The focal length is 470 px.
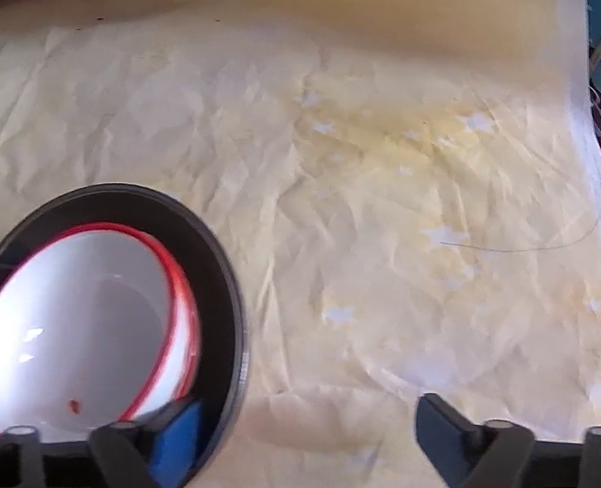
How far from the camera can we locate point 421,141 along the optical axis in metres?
0.225

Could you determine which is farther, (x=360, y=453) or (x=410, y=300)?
(x=410, y=300)

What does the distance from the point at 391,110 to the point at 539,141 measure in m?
0.079

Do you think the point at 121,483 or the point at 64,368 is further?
the point at 64,368

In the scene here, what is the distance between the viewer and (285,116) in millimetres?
240

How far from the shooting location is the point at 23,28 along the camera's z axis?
303mm

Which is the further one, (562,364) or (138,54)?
(138,54)

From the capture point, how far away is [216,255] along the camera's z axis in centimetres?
15.8

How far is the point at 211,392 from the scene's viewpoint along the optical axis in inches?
5.59

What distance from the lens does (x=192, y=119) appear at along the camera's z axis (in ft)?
0.807

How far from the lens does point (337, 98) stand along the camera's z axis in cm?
24.1

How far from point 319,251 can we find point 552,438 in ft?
0.418

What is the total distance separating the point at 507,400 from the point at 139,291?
0.484 feet

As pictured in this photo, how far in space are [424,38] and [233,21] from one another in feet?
0.388

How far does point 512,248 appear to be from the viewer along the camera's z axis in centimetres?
19.7

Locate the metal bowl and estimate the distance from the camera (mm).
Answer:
[223,285], 153 mm

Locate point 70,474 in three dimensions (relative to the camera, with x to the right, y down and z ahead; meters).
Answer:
(-0.044, 0.043, 0.075)

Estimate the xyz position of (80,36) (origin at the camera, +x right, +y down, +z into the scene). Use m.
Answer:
(-0.159, -0.154, 0.295)
